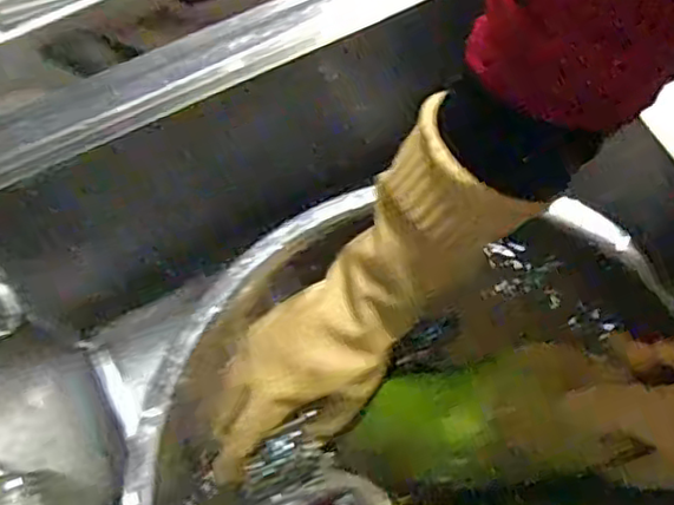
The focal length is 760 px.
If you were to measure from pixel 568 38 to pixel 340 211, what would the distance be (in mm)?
283

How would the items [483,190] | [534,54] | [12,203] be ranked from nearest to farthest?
[534,54] → [483,190] → [12,203]

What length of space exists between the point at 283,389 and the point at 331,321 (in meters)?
0.052

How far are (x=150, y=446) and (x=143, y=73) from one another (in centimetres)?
23.2

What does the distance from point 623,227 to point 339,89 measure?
0.225 meters

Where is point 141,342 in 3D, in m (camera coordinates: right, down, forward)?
(-0.155, 0.071, 0.667)

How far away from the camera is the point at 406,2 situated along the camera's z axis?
19.70 inches

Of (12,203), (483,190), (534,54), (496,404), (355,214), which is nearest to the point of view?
(534,54)

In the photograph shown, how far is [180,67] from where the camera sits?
0.499m

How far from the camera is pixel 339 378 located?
49.1 cm

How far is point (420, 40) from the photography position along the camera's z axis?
1.731ft

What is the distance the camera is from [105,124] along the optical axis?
1.597 ft

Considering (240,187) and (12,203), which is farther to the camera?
(240,187)

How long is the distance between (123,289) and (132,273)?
0.061 ft

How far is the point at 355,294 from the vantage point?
481 mm

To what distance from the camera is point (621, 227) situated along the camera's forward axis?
51.8cm

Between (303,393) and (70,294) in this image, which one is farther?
(70,294)

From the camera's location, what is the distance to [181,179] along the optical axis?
549 millimetres

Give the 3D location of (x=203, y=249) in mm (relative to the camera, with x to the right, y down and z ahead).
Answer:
(-99, -5, 613)

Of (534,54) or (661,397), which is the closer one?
(534,54)

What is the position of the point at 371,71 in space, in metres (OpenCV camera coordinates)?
(0.026, -0.130, 0.535)

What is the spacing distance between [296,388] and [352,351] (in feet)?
0.142

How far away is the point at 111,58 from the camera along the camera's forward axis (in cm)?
60.1
